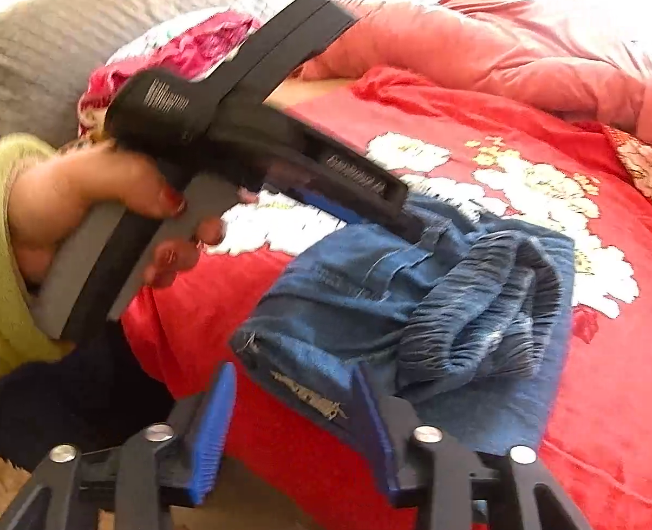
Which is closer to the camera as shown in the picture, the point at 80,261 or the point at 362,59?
the point at 80,261

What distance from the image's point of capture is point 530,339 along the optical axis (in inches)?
5.48

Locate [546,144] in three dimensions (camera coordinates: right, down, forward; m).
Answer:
(0.375, -0.208, 0.444)

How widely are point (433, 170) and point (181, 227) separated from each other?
324 millimetres

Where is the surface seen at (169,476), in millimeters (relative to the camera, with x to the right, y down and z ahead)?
(-34, 48, 58)

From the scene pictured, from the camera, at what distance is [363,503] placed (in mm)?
154

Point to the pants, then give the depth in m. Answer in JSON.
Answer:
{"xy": [431, 289], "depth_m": 0.168}

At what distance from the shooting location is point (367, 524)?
15.2cm

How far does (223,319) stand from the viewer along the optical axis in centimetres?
22.8

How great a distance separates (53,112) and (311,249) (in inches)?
38.57

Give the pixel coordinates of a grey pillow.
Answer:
[79,39]

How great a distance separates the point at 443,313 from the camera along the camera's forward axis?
0.142 meters

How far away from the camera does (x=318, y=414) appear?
0.555 feet

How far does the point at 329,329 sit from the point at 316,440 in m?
0.069

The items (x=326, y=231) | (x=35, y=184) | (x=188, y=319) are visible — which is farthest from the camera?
(x=326, y=231)

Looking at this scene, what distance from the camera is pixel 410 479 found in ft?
0.207

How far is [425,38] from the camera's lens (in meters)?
0.563

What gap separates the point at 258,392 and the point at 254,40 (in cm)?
19.2
